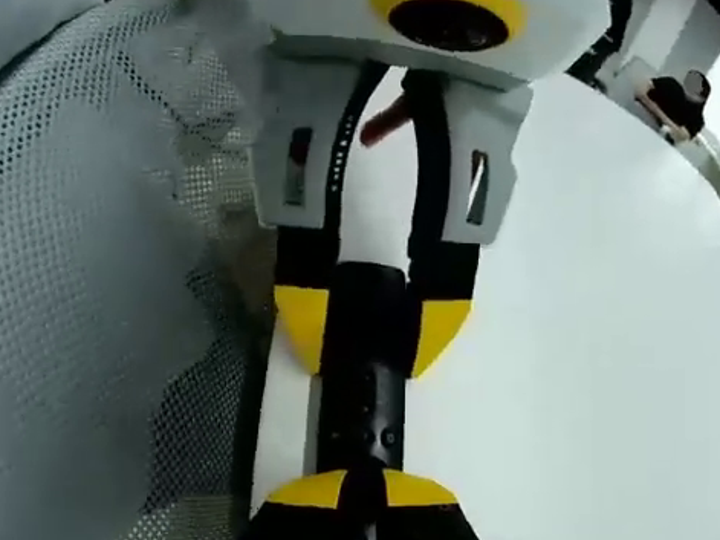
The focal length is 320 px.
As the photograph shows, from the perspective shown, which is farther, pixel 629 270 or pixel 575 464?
pixel 629 270

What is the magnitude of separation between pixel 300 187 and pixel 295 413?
0.101m

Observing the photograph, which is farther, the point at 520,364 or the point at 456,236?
the point at 520,364

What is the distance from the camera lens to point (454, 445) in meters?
0.139

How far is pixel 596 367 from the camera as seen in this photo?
16.9cm

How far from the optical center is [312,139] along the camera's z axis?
0.104m

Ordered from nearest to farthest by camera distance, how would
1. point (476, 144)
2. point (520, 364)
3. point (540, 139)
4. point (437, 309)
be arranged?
point (476, 144)
point (437, 309)
point (520, 364)
point (540, 139)

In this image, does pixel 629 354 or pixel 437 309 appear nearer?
pixel 437 309

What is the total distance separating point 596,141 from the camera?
34.8 cm

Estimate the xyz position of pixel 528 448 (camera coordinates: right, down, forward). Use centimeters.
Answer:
(9.4, 9.5, 13.9)

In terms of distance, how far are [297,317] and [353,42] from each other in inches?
4.14

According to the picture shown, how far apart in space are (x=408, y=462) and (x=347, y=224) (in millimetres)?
140

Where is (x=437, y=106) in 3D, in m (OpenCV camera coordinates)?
(0.027, -0.059, 0.103)

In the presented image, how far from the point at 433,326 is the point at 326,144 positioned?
85mm

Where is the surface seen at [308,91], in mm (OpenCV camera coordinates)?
(-17, -60, 95)

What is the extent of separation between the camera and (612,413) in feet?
0.500

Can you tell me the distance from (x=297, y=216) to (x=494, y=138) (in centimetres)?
7.8

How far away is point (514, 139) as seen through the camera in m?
0.104

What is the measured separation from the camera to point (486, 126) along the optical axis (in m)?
0.102

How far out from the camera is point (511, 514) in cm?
11.9

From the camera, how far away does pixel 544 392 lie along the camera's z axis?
15.7cm

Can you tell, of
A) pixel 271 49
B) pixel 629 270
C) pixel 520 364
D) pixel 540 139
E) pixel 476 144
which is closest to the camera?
pixel 271 49

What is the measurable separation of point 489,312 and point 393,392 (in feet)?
0.262
